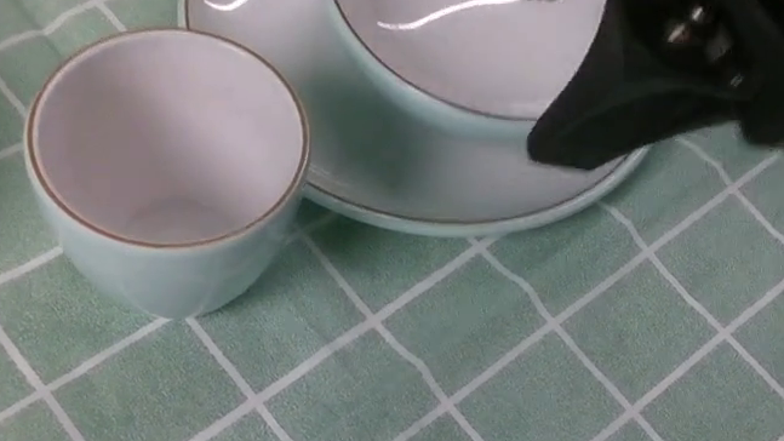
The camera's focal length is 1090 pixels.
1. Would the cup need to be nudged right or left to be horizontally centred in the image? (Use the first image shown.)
right
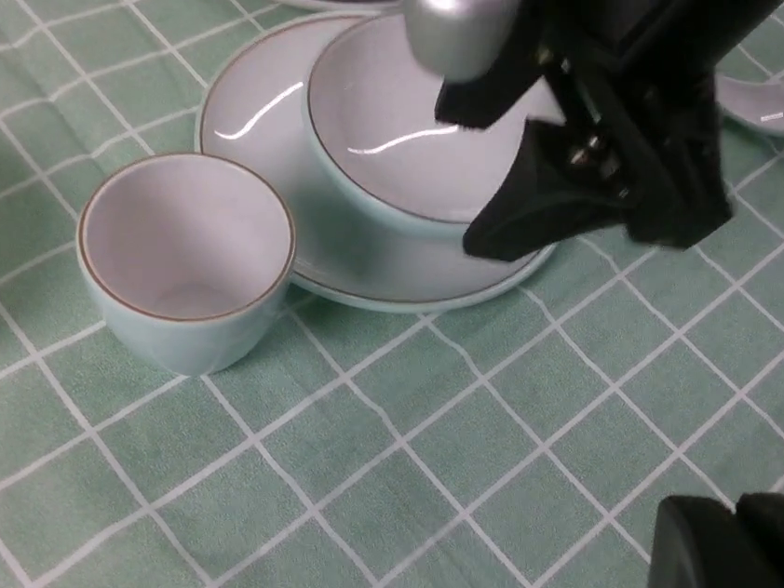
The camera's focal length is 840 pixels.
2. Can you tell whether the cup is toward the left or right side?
left
